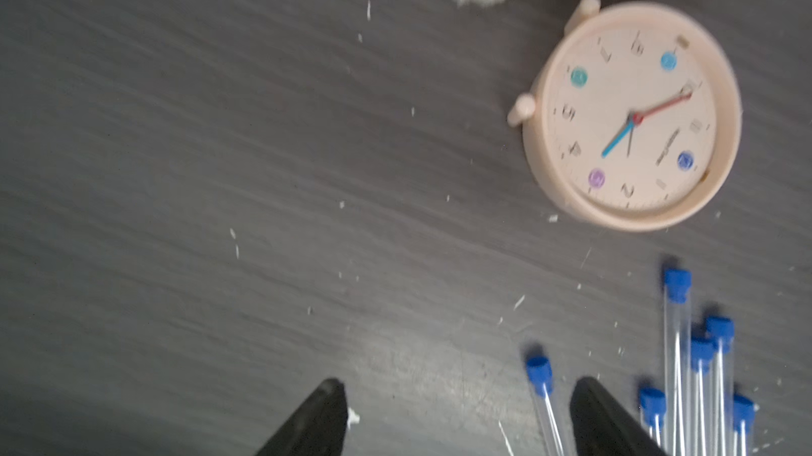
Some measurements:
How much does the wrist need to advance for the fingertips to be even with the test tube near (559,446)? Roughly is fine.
about 7 centimetres

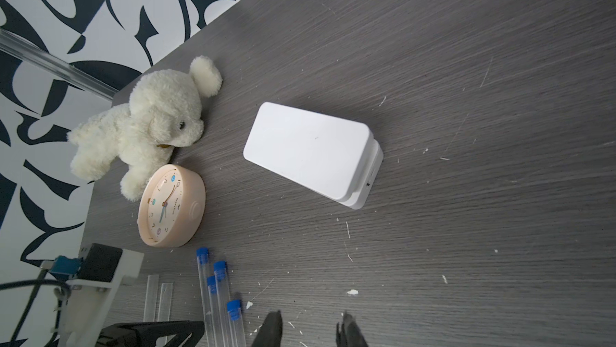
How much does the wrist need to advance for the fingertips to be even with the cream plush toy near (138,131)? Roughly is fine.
about 26 centimetres

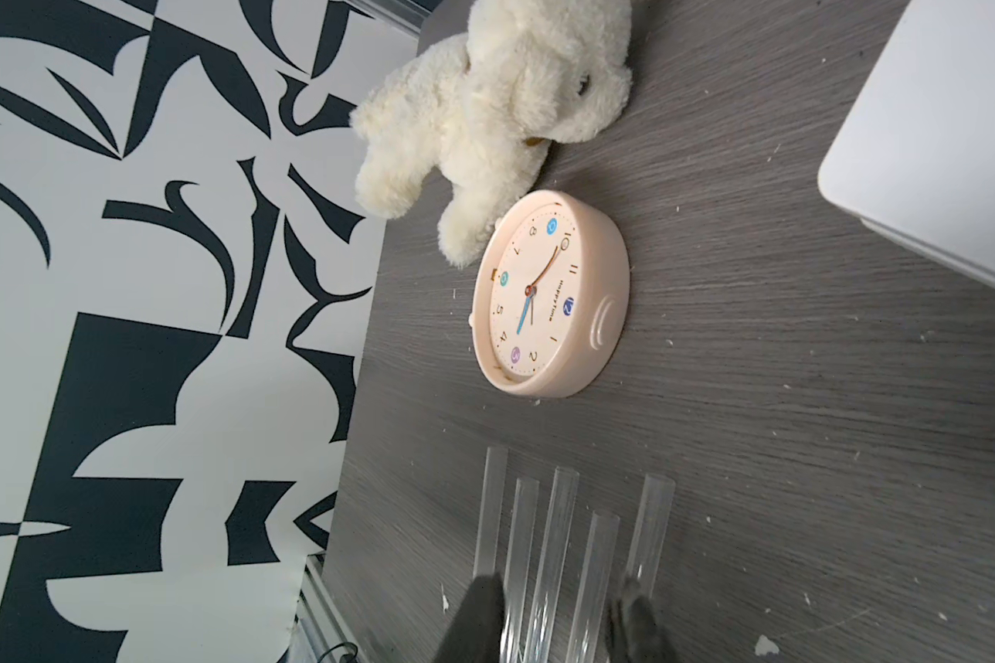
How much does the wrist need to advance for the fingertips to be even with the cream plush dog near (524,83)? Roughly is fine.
about 24 centimetres

